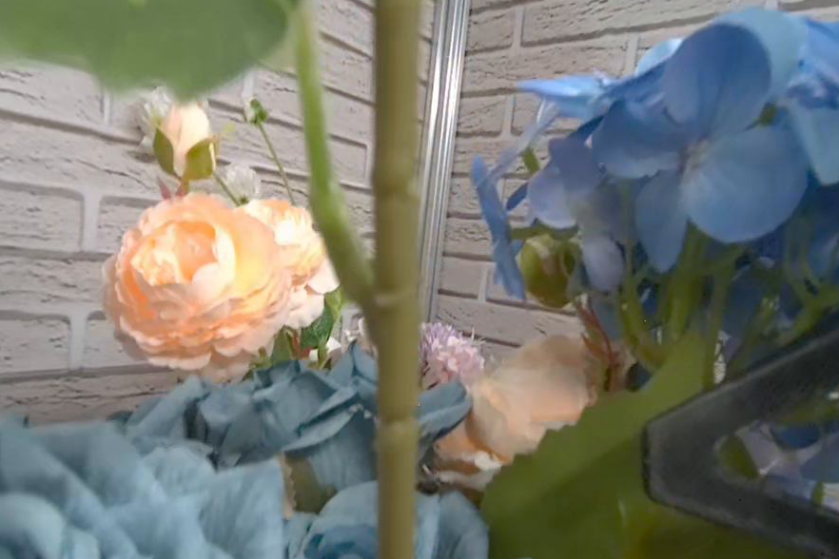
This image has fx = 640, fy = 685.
The distance from the camera to the orange-yellow fabric flower at <197, 273> comes out to 26.1 cm.
The orange-yellow fabric flower at <197, 273> measures 7.4 cm across.
